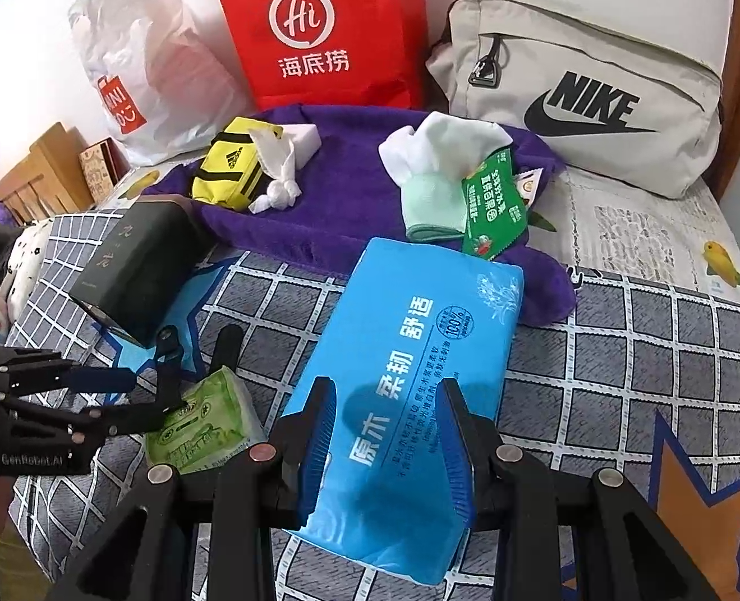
estimated depth of the point at column 414, row 196: 25.8 cm
depth at the point at column 459, row 253: 17.4 cm
the point at column 497, row 343 to the point at column 605, row 148 straight line: 27.3 cm
the point at column 357, row 175 z-depth: 31.8 cm
the point at column 497, row 343 vs the point at column 568, row 88 farther: the point at column 568, row 88
the point at column 394, row 49-the point at column 605, row 148 closer to camera: the point at column 605, row 148
3D distance between the point at column 357, row 175 and the point at column 394, row 49: 15.6 cm
the point at column 414, row 196–the point at column 459, row 253 distance: 10.2 cm
